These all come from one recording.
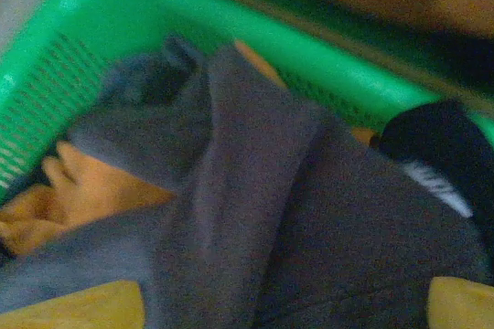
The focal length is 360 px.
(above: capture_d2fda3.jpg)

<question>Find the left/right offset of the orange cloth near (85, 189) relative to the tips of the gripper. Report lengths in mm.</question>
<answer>left: 95</answer>
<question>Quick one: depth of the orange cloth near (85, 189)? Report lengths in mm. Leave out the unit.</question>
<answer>174</answer>
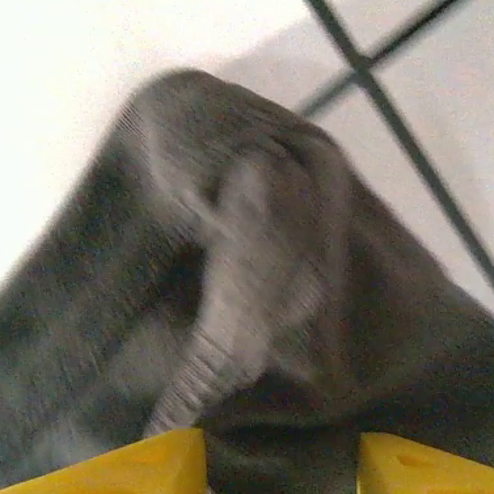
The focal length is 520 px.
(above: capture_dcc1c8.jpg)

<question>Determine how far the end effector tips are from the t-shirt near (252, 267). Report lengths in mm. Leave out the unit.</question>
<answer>35</answer>
